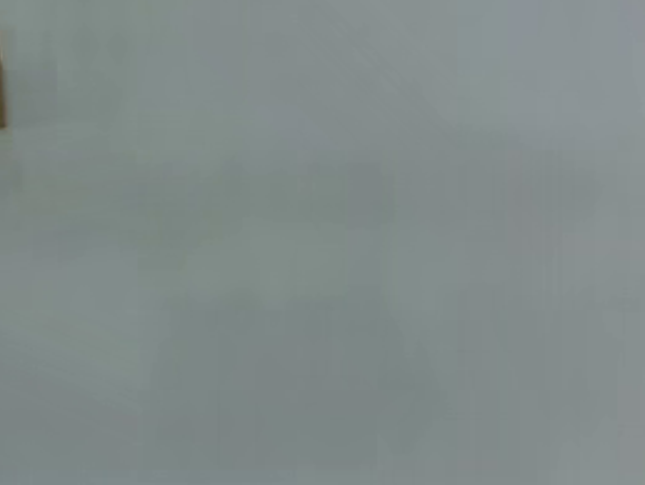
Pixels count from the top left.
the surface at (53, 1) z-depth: 0.586 m
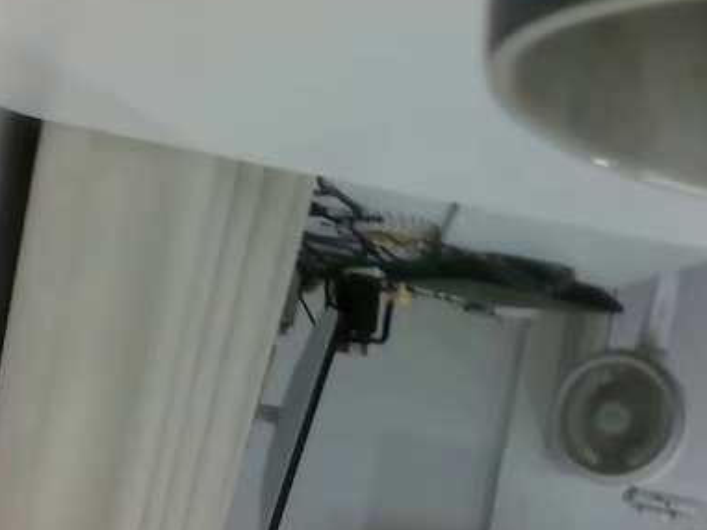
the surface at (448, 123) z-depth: 0.510 m
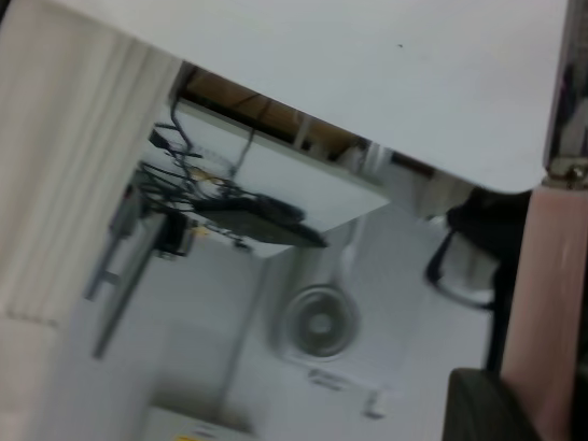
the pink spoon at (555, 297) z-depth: 0.125 m
